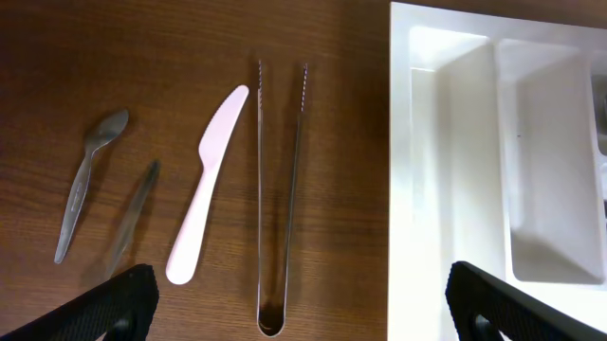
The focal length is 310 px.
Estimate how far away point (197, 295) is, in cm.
24.1
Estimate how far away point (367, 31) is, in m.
0.300
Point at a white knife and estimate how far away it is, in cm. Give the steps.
Location: (205, 189)
Edges: (173, 284), (231, 92)
Apparent span = √((231 − 173)² + (284 − 92)²) = 201 px
Physical span ≈ 16.5 cm
Distance from the camera = focal length × physical span / apparent span = 310 × 16.5 / 201 = 25.4 cm
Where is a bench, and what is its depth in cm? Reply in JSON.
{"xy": [190, 38], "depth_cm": 27.9}
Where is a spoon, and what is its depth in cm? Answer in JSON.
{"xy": [82, 189], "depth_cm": 24.5}
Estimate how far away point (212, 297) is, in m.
0.242
